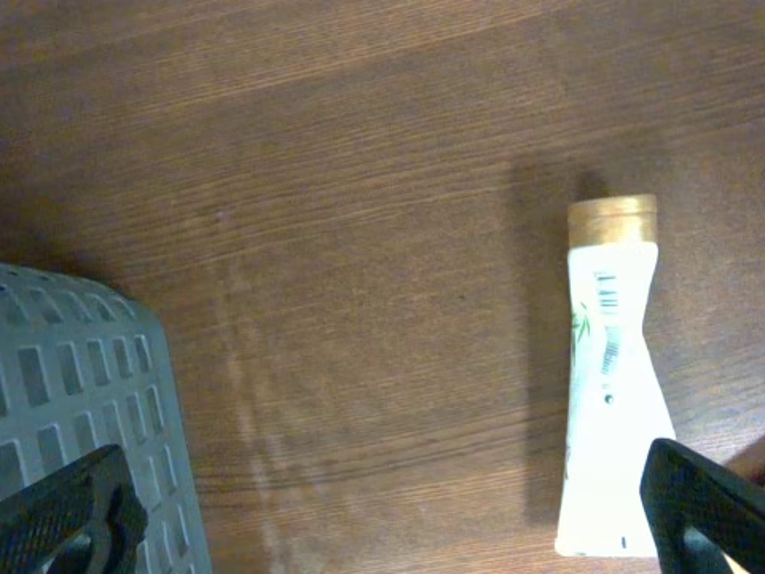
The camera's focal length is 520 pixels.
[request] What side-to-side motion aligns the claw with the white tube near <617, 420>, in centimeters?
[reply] Right by 13.1 cm.
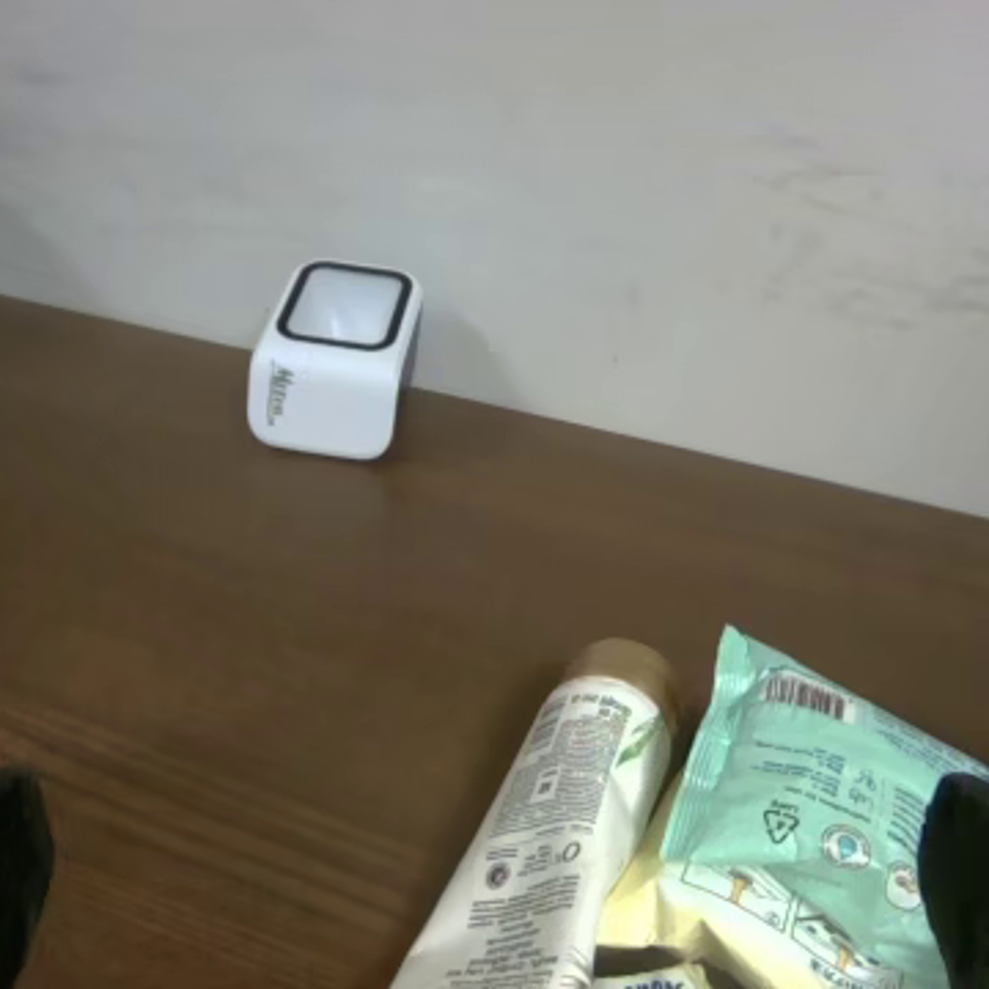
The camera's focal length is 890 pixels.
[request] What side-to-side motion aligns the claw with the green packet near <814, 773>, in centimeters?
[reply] Right by 9.4 cm.
